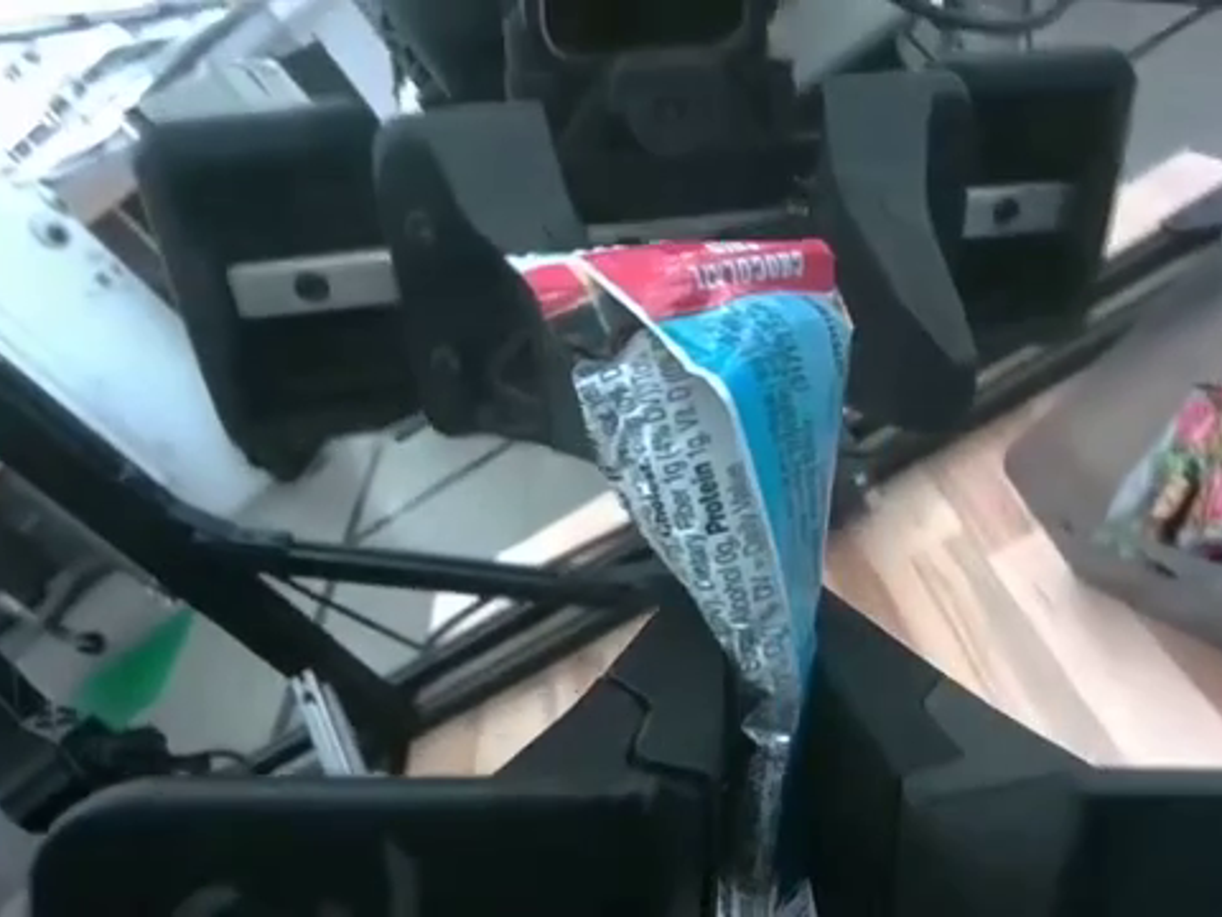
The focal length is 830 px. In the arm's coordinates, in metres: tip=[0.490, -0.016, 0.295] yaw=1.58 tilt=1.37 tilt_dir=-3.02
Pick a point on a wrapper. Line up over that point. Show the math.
Wrapper: pixel (701, 327)
Where the gripper would land: (742, 605)
Offset right in the image ≈ 0.014 m, after correcting for the viewing angle (in raw pixels, the point is left of the landing spot)
Offset up in the image ≈ -0.001 m
Image right, in the arm's axes = (cos(yaw), sin(yaw)) = (cos(1.58), sin(1.58)) = (-0.009, 1.000)
Image up, in the arm's axes = (-sin(yaw), cos(yaw)) = (-1.000, -0.009)
Move = offset right × image right + offset up × image up = 0.014 × (-0.009, 1.000) + (-0.001) × (-1.000, -0.009) = (0.001, 0.014) m
Target = tip + move = (0.490, -0.016) + (0.001, 0.014) = (0.491, -0.002) m
Length of the move = √(0.001² + 0.014²) = 0.014 m
Lined up already (within 0.02 m)? 0.014 < 0.02, so yes
